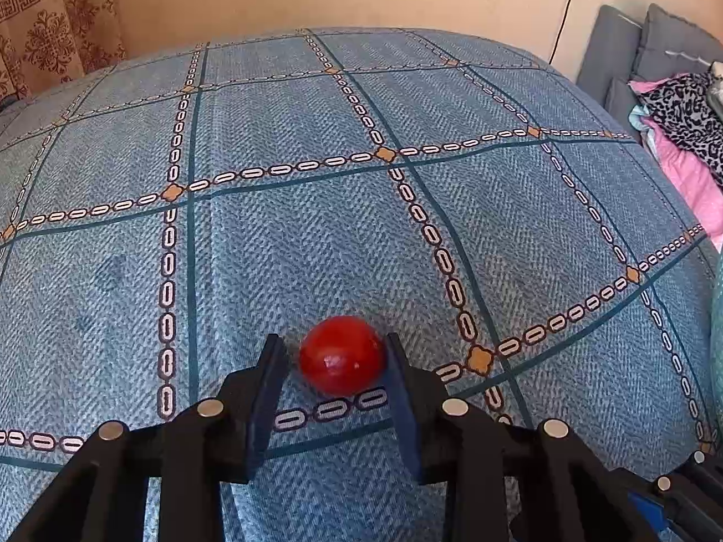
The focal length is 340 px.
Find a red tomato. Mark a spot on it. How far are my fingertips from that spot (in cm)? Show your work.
Where the fingertips would meet: at (332, 345), depth ≈ 13.1 cm
Red tomato: at (340, 354), depth ≈ 10.8 cm
Ahead = object depth − fingertip depth = 10.8 − 13.1 = -2.3 cm
Right of the fingertips ≈ 0.3 cm
Down from the fingertips ≈ -0.3 cm
Total distance = √(ahead² + right² + down²) = √((-2.3)² + 0.3² + (-0.3)²) = 2.3 cm
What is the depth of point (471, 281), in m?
0.15
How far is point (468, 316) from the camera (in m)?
0.14
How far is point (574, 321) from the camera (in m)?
0.14
